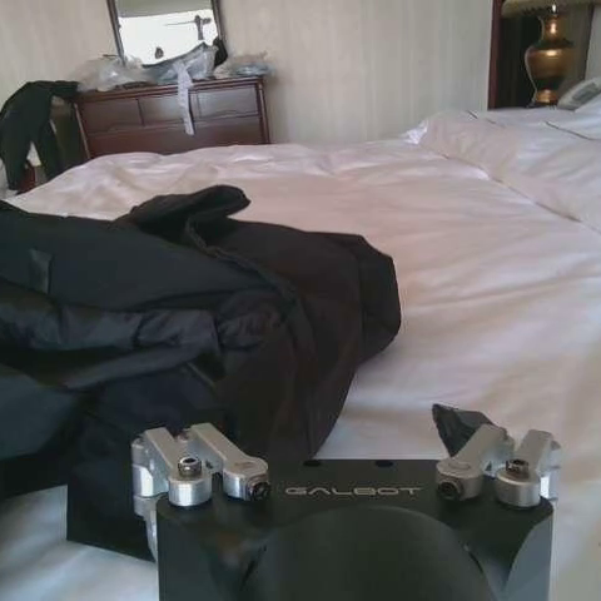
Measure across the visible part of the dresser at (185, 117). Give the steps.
True size ≈ 115.4 cm
Edges: (79, 127), (266, 110)
Size in the image = sqrt((266 - 79)^2 + (127 - 110)^2) = 188 px
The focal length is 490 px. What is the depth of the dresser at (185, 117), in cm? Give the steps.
Depth = focal length * true size / size in the image = 490 * 115.4 / 188 = 300.8 cm
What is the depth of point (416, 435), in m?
0.283
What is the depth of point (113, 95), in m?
2.916
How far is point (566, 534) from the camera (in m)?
0.215
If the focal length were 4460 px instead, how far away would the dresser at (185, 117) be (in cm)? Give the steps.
Depth = focal length * true size / size in the image = 4460 * 115.4 / 188 = 2737.7 cm
